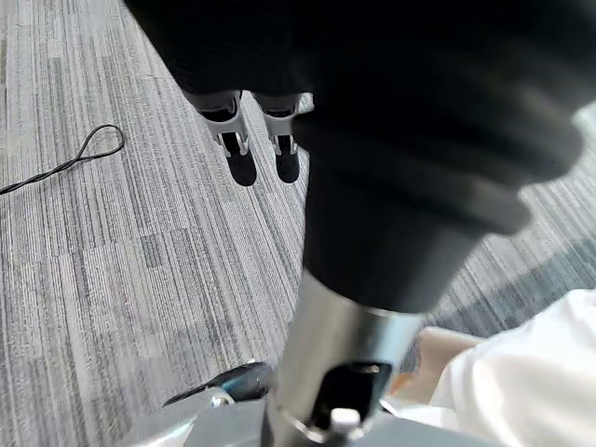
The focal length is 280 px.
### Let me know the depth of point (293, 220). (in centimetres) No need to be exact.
Looks like 65 cm.

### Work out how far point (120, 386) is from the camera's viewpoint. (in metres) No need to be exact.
Somewhere near 0.47 m.

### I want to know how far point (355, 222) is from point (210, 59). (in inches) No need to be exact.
I'd say 2 in.

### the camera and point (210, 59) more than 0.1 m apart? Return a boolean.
False

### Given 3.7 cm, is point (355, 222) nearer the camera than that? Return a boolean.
False

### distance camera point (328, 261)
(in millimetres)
Looks like 66 mm.

